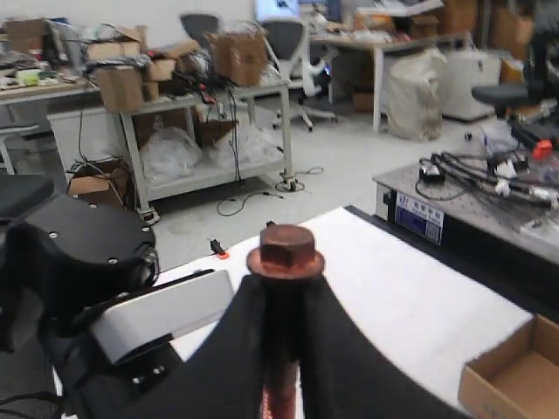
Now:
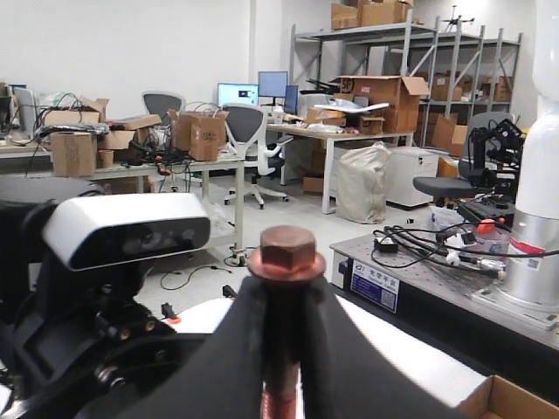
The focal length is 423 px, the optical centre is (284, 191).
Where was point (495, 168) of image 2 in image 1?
[557, 78]
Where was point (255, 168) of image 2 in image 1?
[301, 89]
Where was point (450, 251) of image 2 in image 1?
[500, 181]
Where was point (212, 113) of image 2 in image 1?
[251, 34]
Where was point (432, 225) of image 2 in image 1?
[485, 149]
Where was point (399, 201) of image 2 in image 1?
[457, 113]
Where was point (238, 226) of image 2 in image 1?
[286, 152]
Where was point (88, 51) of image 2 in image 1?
out of view
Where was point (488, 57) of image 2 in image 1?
out of view
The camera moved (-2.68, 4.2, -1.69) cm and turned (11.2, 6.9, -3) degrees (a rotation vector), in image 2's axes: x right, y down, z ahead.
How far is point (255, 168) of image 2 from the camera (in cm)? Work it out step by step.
Same point in image 1: (301, 89)
Lens distortion: small
Corrected for the turn = (301, 89) rotated by (-11.2, -6.9, 3) degrees = (253, 173)
Disparity in y = 173 − 168 = 5 px, too small to triangulate
Depth by eye ≈ 452.3 cm
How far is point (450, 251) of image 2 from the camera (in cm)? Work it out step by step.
Same point in image 1: (500, 181)
Lens distortion: small
Corrected for the turn = (500, 181) rotated by (-11.2, -6.9, 3) degrees = (440, 273)
Disparity in y = 273 − 251 = 22 px
Pixels from centre = 273 − 191 = 82 px
Depth = (focal length × move down − pixels from centre × move ahead) / disparity = (423 × 4.2 − 82 × (-1.69)) / 22 = (1776.6 − (-138.58)) / 22 = 1915.18 / 22 = 87.1 cm
